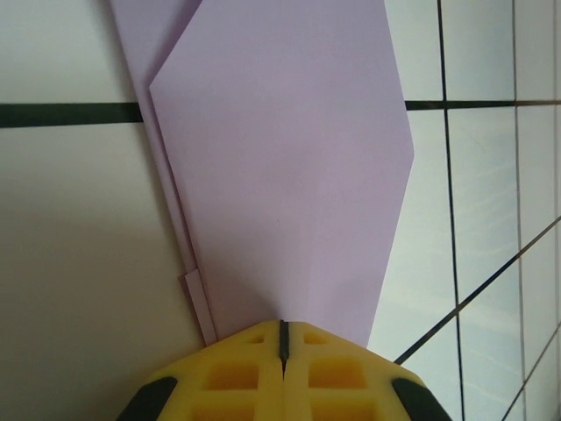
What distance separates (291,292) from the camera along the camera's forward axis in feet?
0.329

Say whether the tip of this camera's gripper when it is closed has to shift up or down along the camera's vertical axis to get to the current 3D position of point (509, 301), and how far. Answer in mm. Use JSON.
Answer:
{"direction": "down", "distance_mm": 24}

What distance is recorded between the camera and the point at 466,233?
7.02 inches

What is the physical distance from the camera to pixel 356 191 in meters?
0.118

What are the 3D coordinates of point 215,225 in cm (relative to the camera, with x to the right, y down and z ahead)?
(-1.5, 0.3, 8.4)

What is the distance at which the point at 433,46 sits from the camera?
149 mm

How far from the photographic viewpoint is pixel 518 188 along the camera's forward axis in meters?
0.230

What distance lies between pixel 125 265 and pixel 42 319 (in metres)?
0.017

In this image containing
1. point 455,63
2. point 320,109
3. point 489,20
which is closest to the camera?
point 320,109

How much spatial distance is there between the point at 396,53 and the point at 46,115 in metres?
0.119

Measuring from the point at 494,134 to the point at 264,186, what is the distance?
0.562 feet

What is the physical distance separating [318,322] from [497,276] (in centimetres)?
15.7

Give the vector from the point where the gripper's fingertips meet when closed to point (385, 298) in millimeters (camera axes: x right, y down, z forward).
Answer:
(39, -2, 38)

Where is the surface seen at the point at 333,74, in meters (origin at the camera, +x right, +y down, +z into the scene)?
(0.017, -0.043, 0.109)

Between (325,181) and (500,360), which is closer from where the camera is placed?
(325,181)

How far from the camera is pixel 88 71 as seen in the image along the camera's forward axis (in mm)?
65

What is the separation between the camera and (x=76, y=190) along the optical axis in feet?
0.212

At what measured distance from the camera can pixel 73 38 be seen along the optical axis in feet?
0.207

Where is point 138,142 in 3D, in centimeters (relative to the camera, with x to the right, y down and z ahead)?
(-2.9, -1.4, 7.1)

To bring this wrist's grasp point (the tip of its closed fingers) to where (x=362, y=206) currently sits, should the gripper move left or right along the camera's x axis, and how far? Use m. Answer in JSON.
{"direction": "right", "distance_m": 0.028}

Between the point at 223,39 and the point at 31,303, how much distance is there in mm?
69

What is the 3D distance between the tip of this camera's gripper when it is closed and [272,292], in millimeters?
13

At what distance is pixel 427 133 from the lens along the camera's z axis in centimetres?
14.8

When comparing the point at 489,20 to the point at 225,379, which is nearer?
the point at 225,379

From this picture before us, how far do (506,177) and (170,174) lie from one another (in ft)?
0.705

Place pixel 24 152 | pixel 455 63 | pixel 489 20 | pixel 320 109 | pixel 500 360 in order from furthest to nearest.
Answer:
pixel 500 360
pixel 489 20
pixel 455 63
pixel 320 109
pixel 24 152
